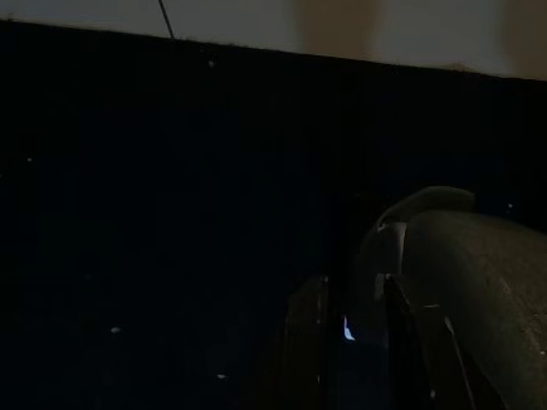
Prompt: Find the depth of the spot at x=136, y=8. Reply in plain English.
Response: I'd say 20.2 inches.

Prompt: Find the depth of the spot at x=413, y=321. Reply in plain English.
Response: I'd say 3.4 inches.

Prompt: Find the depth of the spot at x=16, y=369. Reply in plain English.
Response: I'd say 20.7 inches.

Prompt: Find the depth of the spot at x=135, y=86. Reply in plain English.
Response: I'd say 20.6 inches.

